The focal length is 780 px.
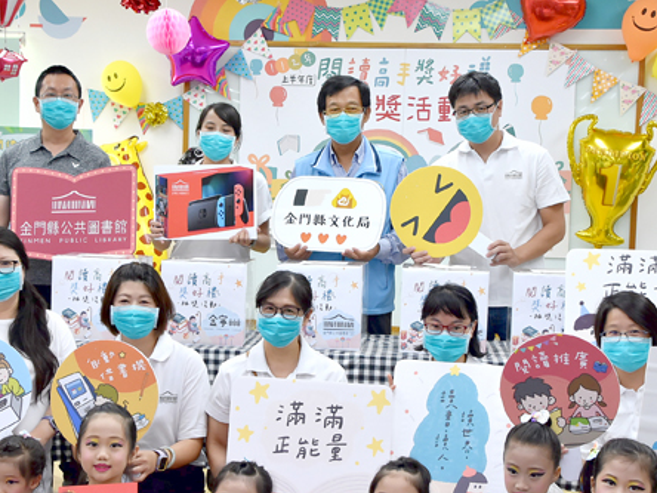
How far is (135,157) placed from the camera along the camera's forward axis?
18.3ft

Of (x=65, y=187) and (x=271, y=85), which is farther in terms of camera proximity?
(x=271, y=85)

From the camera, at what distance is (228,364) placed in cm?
259

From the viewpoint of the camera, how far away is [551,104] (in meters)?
5.32

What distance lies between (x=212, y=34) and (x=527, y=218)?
3.23 meters

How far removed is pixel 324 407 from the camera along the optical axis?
2.29m

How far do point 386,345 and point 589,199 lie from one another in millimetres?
2630

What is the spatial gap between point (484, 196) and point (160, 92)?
3269 millimetres

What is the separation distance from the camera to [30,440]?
222cm

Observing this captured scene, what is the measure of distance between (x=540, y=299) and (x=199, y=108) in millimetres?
3506

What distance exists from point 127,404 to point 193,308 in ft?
2.21

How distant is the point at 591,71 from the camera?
531 cm

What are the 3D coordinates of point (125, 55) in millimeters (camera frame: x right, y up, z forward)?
(-1498, 1403, 5703)

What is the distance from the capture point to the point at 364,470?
88.6 inches

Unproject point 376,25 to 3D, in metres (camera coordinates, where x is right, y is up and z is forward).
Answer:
(0.34, 1.55, 5.52)

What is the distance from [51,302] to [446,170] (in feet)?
5.46

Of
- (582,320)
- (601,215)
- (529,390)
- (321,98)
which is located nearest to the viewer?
(529,390)

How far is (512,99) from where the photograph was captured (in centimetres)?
536

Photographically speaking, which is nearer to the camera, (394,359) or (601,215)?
(394,359)

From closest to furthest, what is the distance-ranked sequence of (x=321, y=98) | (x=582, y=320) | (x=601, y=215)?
(x=582, y=320), (x=321, y=98), (x=601, y=215)

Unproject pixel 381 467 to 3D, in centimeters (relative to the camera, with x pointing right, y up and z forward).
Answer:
(15, -63, 220)

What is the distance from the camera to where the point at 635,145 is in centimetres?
487

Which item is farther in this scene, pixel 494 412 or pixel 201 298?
pixel 201 298
